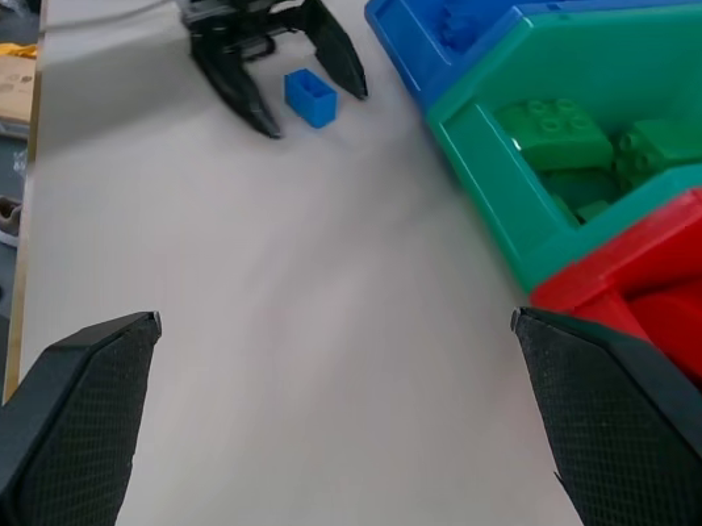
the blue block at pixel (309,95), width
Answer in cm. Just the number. 2.5
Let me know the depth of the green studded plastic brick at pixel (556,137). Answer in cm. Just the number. 24.9
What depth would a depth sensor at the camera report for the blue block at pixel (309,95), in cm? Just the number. 30.5
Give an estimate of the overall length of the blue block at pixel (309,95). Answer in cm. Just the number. 3.8
